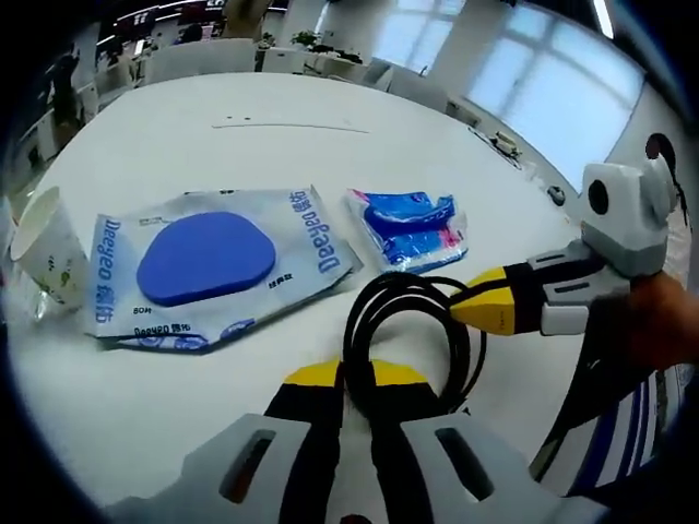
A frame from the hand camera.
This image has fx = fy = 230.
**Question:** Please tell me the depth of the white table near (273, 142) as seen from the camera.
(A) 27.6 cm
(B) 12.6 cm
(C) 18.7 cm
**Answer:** (A) 27.6 cm

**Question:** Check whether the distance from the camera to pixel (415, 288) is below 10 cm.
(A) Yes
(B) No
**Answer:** (B) No

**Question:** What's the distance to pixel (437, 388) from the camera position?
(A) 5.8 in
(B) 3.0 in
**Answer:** (A) 5.8 in

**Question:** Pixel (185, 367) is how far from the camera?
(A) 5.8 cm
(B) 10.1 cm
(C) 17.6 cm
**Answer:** (B) 10.1 cm

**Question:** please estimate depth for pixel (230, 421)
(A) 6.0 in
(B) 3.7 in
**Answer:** (B) 3.7 in

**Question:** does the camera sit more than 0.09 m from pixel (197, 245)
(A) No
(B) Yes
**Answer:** (B) Yes

